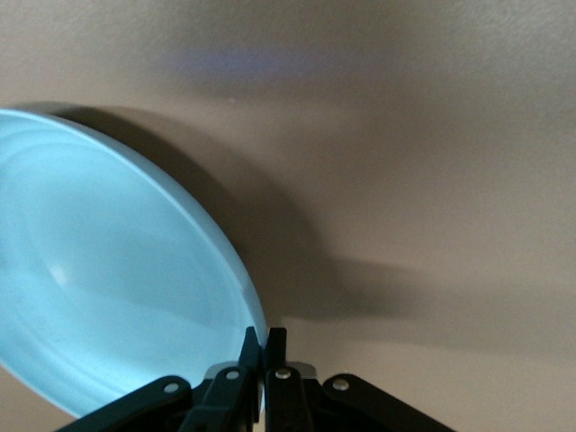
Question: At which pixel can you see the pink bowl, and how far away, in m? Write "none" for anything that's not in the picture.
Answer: none

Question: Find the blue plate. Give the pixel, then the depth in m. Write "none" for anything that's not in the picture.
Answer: x=107, y=288, 0.18 meters

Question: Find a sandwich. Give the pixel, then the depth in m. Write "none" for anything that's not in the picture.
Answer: none

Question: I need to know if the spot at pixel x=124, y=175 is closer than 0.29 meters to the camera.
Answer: yes

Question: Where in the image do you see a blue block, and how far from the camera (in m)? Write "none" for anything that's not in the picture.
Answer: none

